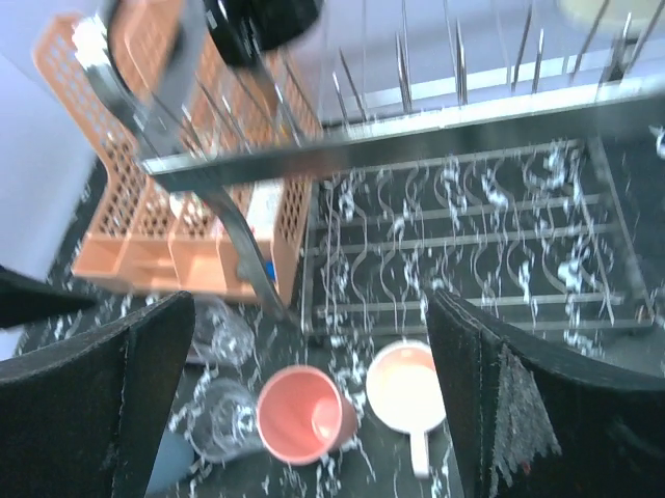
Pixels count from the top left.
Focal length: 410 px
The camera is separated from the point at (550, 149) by 58 cm.
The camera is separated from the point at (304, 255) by 62 cm.
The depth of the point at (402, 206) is 61 cm.
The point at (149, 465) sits 11 cm from the camera.
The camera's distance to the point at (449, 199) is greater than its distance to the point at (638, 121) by 40 cm.
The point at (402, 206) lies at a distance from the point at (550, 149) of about 22 cm.
